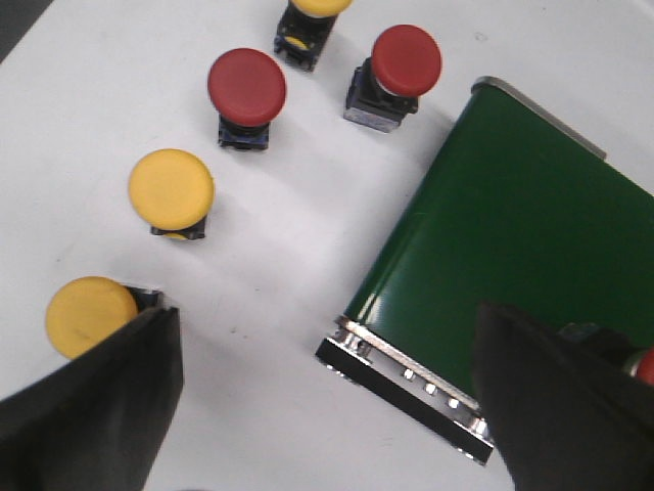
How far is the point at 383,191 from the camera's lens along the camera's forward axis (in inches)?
12.96

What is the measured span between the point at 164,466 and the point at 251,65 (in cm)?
22.7

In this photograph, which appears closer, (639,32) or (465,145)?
(465,145)

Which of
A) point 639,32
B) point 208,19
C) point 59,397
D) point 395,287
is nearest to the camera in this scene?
point 59,397

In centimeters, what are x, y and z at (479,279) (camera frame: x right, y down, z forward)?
(7.9, 3.0, 26.2)

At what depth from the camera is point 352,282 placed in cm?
31.9

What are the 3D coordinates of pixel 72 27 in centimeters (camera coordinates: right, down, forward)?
(-15.5, -11.8, 30.6)

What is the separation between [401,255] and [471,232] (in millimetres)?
41

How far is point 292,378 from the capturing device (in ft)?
1.005

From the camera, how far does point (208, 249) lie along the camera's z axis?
305mm

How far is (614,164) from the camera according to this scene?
0.362 metres

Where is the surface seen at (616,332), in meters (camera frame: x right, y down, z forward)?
(0.139, 0.053, 0.242)

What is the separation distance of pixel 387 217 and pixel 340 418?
12.9 centimetres

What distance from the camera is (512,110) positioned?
0.275m

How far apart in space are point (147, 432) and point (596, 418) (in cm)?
7.7

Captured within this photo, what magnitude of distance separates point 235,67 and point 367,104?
0.291ft

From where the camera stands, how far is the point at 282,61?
32.7cm

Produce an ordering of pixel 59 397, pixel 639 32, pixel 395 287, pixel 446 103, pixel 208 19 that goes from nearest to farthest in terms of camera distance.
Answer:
pixel 59 397, pixel 395 287, pixel 208 19, pixel 446 103, pixel 639 32

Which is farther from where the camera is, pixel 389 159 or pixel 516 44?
pixel 516 44

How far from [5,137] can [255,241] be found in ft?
0.510

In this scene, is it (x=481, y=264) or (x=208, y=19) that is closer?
(x=481, y=264)

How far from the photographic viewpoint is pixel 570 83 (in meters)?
0.363

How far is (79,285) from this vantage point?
0.223m
